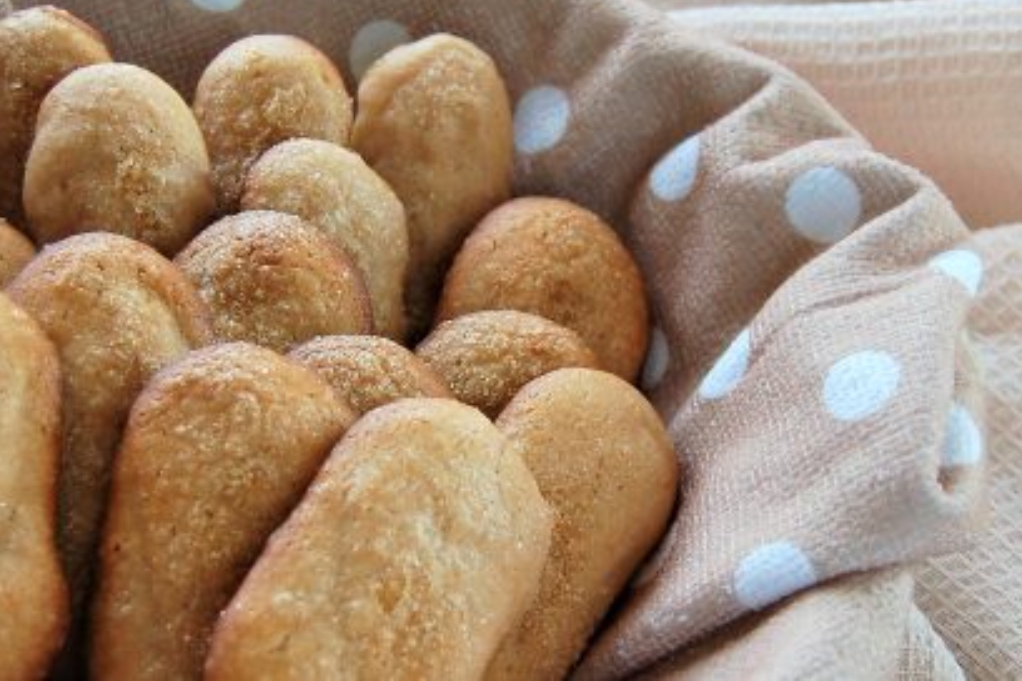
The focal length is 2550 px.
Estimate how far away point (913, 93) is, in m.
0.671
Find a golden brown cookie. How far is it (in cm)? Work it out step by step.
Pixel: (106, 364)
Endpoints: (76, 609), (121, 239)
Size in the image = √((121 − 76)² + (609 − 239)²) = 373 px
True size ≈ 7.3 cm
Distance = focal length × true size / size in the image = 2550 × 7.3 / 373 = 49.9 cm
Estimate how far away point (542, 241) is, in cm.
58.1
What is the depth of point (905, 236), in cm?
56.4
